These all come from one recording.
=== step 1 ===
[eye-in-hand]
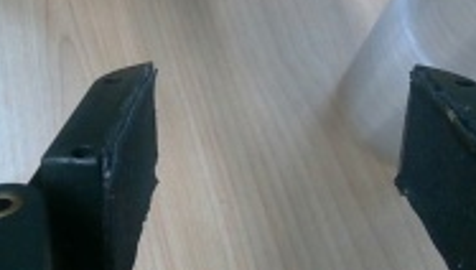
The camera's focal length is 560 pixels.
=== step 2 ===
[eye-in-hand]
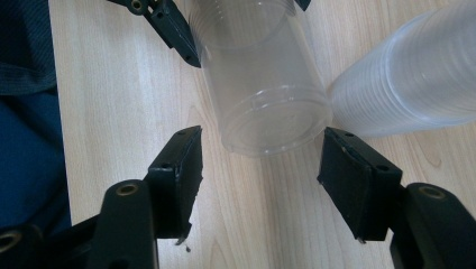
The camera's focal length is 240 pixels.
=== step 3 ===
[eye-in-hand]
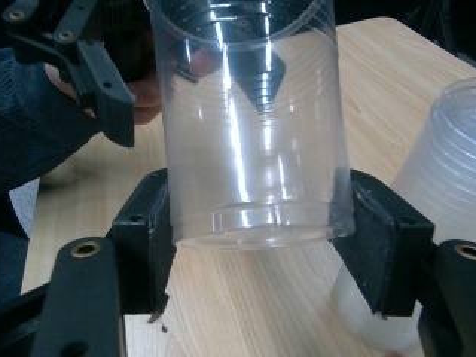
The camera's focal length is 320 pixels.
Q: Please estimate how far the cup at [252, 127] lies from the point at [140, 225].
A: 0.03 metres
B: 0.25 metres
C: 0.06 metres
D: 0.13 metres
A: A
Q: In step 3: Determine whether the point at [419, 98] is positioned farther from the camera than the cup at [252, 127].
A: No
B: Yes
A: B
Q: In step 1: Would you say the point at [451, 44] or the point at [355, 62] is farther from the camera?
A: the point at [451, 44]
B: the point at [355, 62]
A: B
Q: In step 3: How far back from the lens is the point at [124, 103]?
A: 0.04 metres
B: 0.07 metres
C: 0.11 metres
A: C
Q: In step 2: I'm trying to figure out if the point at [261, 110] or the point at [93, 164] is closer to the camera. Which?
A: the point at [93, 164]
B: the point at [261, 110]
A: B
